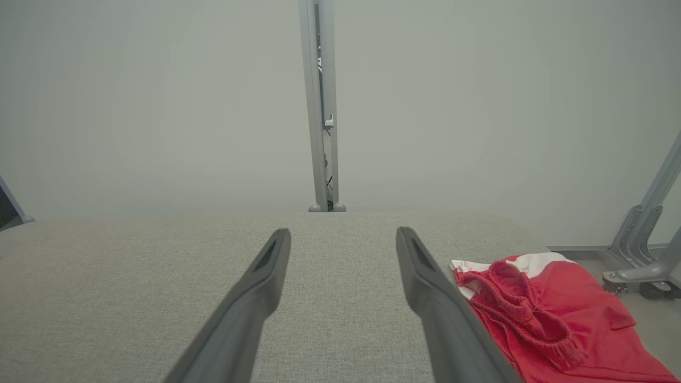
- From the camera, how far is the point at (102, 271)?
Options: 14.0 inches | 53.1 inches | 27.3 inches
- 14.0 inches
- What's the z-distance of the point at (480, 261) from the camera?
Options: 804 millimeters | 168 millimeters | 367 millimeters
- 367 millimeters
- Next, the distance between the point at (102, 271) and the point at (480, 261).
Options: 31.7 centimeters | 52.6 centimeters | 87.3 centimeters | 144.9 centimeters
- 52.6 centimeters
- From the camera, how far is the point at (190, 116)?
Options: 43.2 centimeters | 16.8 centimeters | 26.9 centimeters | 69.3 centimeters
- 69.3 centimeters
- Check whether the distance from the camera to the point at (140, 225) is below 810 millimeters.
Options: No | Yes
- Yes
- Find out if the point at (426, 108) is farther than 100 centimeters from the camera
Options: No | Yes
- No
